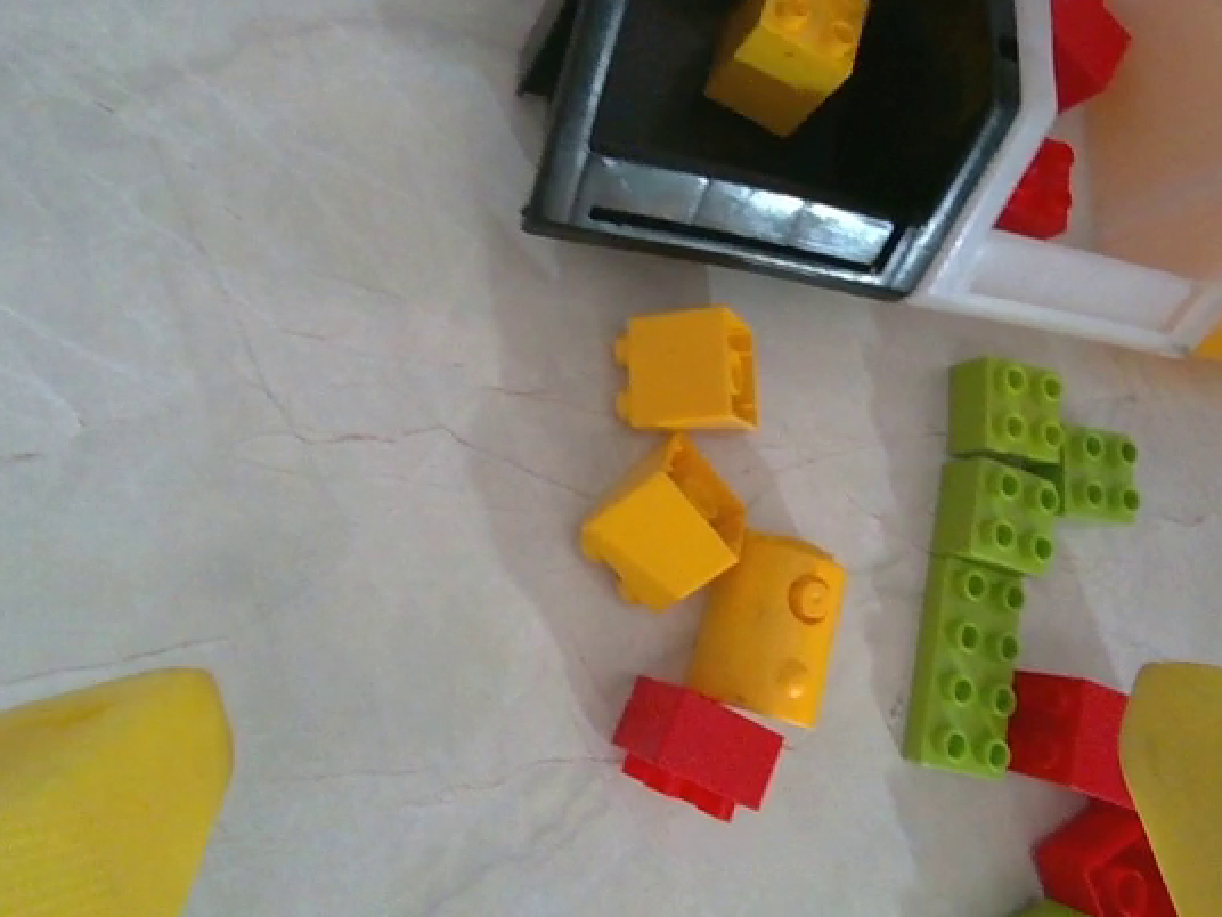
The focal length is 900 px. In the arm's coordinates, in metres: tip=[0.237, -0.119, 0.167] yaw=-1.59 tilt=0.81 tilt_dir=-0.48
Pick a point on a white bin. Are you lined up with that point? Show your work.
White bin: pixel (1136, 311)
Where the gripper would land if lowered straight down: (420, 653)
Gap right in the picture ~ 0.221 m
Gap up in the picture ~ 0.105 m
Picture right, in the arm's axes = (cos(yaw), sin(yaw)) = (cos(-1.59), sin(-1.59)) = (-0.019, -1.000)
Picture up, in the arm's axes = (-sin(yaw), cos(yaw)) = (1.000, -0.019)
Move = gap right * picture right + gap up * picture up = 0.221 * (-0.019, -1.000) + 0.105 * (1.000, -0.019) = (0.101, -0.223) m
Target = tip + move = (0.237, -0.119) + (0.101, -0.223) = (0.338, -0.342) m
Distance to move = sqrt(0.101**2 + (-0.223)**2) = 0.245 m
Lined up (within 0.02 m)? 0.245 >= 0.02, so no
